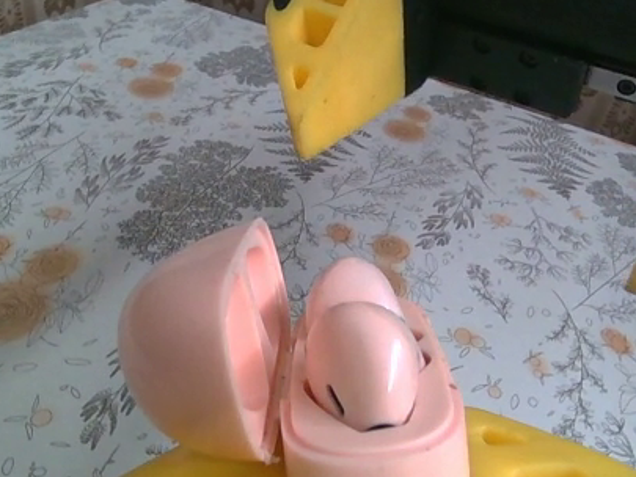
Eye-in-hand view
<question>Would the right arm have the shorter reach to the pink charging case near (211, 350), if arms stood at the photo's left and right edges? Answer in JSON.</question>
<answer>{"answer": "no"}</answer>
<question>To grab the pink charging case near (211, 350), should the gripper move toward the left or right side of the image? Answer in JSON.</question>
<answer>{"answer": "left"}</answer>
